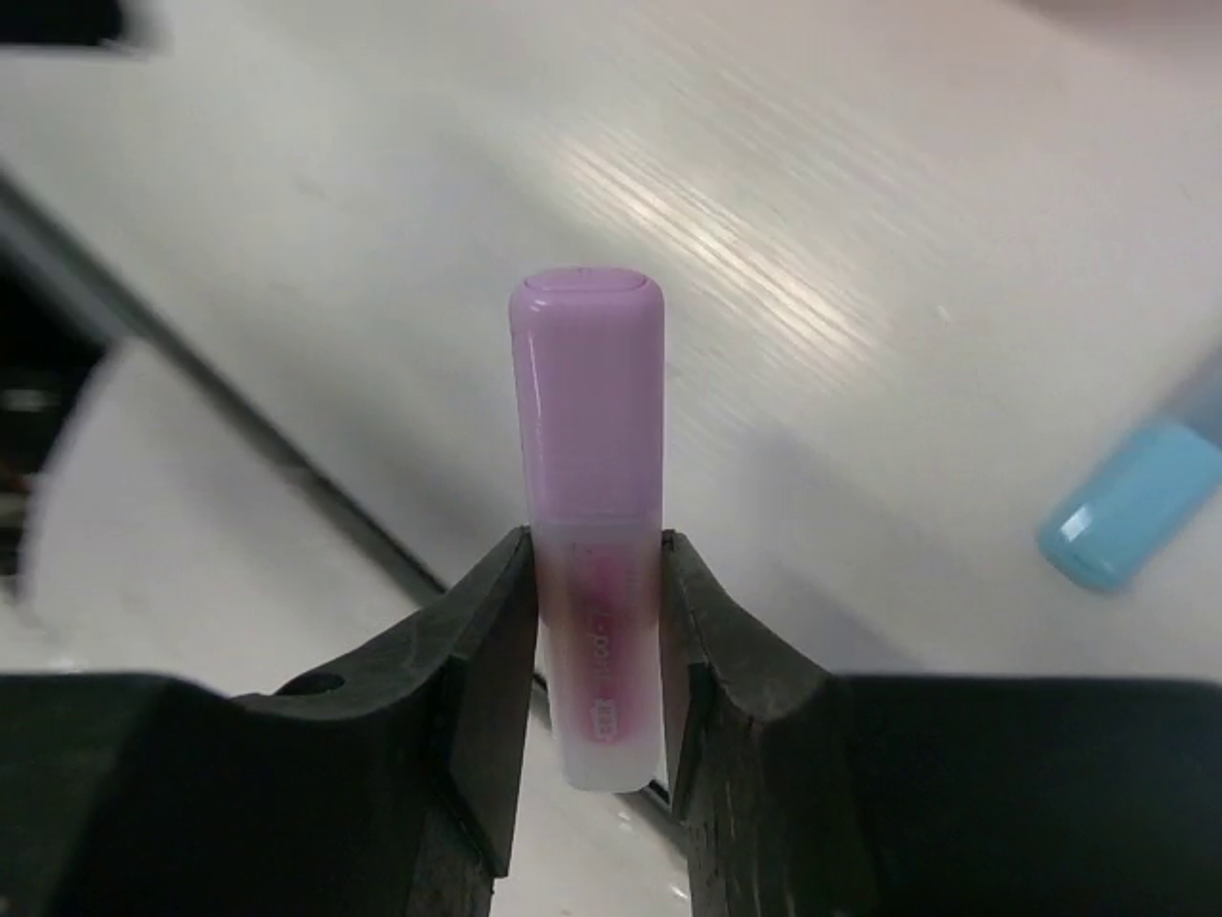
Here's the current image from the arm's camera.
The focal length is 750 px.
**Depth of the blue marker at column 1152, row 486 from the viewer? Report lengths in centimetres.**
approximately 18.7 cm

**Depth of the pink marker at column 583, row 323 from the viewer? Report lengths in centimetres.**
approximately 10.9 cm

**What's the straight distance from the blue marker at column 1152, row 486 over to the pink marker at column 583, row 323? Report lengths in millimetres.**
approximately 162 mm

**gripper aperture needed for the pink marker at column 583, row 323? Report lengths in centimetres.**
approximately 2.2 cm

